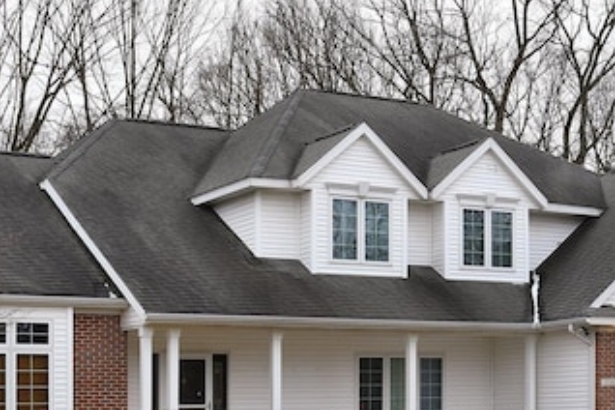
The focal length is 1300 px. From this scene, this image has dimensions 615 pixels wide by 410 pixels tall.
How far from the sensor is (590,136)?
45355 mm

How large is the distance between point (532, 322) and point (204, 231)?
655cm

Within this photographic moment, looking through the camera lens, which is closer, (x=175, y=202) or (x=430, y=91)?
(x=175, y=202)

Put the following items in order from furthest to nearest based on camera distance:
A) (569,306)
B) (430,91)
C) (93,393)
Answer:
(430,91) > (569,306) > (93,393)

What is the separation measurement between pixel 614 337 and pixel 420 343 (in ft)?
12.3

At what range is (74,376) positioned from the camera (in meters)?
20.9

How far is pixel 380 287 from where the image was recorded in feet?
80.7

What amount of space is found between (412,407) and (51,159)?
8514 mm

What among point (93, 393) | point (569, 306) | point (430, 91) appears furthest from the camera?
point (430, 91)

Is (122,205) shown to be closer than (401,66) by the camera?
Yes

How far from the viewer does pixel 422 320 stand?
2368cm

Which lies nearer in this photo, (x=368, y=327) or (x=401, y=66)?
(x=368, y=327)

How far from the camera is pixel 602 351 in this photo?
24243mm

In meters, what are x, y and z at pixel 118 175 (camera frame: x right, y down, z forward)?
(-3.65, -0.58, 25.13)

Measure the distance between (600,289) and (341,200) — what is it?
5.17 meters

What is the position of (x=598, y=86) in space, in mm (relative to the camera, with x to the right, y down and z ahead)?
(10074, -4108, 45403)

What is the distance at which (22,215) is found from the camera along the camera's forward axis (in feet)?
75.2

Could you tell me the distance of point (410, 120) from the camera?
29.1 m

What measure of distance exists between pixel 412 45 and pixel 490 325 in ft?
67.6

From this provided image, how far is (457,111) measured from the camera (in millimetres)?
43706

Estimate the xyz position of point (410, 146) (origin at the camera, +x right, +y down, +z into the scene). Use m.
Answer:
(2.20, -1.25, 27.81)

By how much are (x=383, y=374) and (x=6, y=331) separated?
26.7ft

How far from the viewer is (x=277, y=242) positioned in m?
24.6
